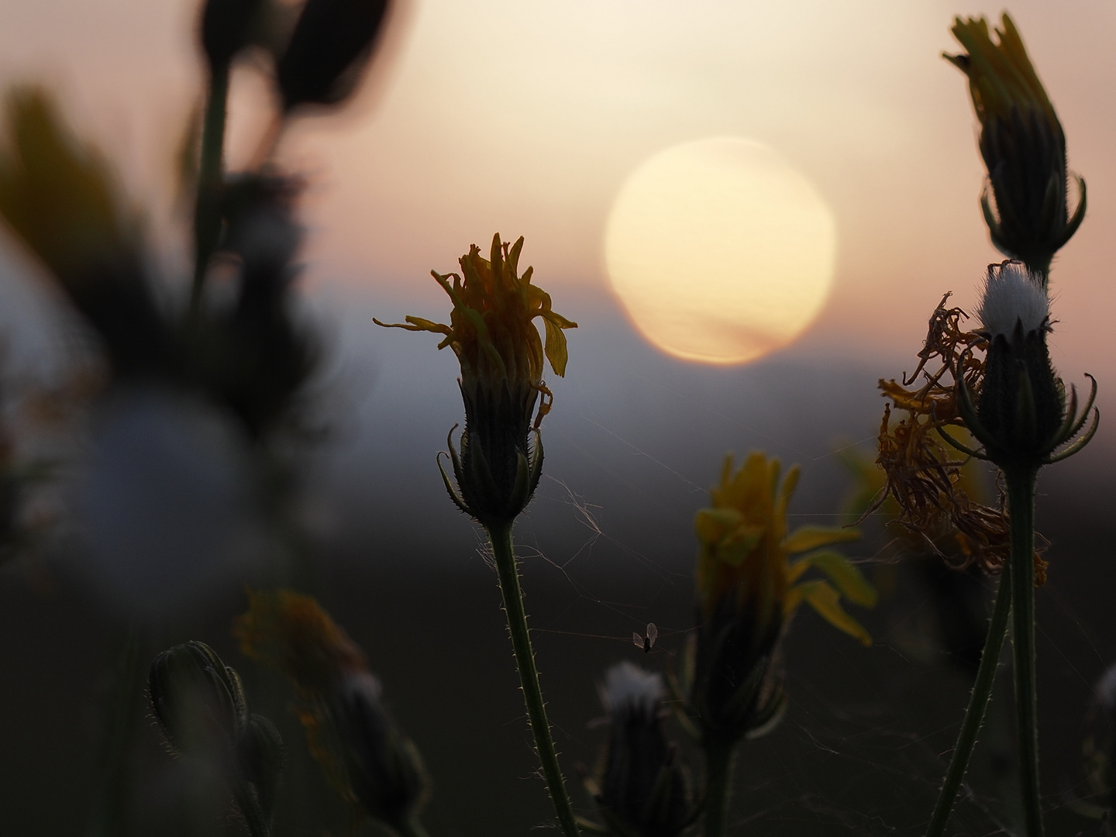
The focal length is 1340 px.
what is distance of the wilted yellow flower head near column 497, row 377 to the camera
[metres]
0.098 m
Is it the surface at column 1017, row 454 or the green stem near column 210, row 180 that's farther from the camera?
the green stem near column 210, row 180
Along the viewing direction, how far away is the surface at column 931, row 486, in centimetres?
9.7 cm
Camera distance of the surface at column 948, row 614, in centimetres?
11.7 cm
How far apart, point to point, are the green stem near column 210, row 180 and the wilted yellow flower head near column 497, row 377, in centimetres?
3.4 cm
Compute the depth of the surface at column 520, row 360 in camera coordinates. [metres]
0.099 m
